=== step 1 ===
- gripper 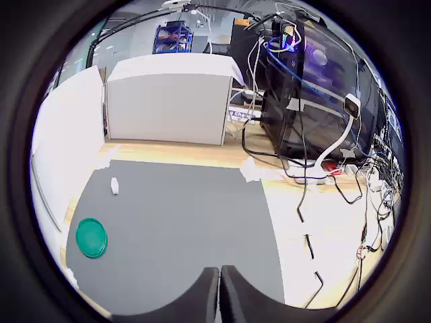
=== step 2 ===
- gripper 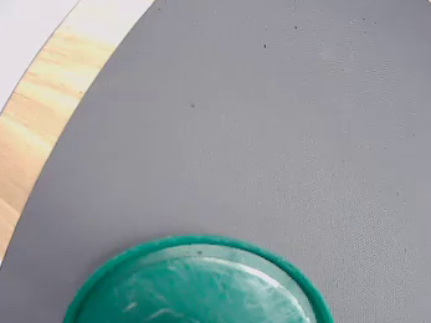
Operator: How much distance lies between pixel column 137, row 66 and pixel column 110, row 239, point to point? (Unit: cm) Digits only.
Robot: 5.7
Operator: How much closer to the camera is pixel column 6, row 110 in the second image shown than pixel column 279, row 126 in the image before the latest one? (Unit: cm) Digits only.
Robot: 36.1
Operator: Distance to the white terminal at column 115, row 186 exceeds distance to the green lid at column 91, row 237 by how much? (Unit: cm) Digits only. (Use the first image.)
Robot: 9.7
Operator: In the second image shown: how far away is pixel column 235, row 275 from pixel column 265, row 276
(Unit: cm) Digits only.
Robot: 0.8
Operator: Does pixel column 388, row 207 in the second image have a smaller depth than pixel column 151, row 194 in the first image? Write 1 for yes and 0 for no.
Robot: 1
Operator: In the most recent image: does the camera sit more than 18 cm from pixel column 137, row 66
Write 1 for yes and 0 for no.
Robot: 0
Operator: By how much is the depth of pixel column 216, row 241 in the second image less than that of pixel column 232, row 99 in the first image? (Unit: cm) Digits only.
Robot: 74.0
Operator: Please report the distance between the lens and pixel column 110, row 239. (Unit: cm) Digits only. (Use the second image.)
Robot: 10.0
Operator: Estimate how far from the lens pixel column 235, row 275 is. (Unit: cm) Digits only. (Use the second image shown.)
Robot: 9.4
